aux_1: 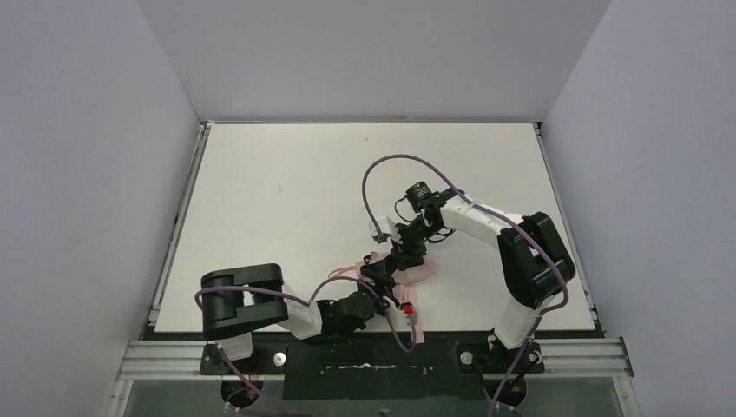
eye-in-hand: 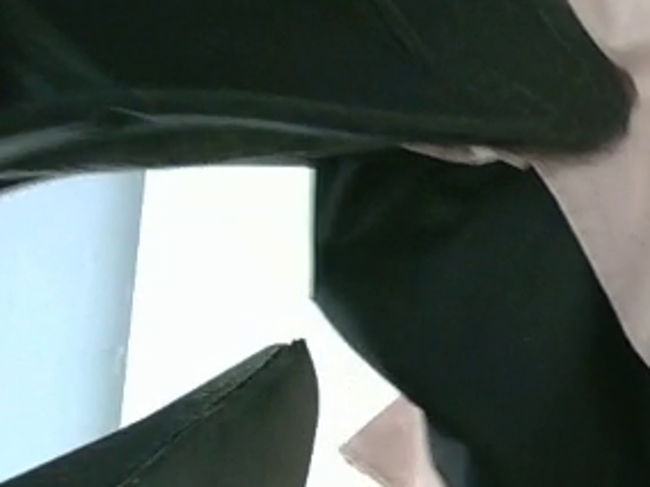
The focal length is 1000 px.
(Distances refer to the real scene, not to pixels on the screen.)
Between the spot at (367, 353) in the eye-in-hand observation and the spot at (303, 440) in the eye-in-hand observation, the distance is two centimetres.
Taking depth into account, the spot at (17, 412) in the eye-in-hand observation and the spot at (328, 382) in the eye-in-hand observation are forty centimetres apart.
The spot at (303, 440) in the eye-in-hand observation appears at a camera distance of fifteen centimetres.
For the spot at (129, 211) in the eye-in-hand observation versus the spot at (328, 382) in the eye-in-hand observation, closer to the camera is the spot at (328, 382) in the eye-in-hand observation.
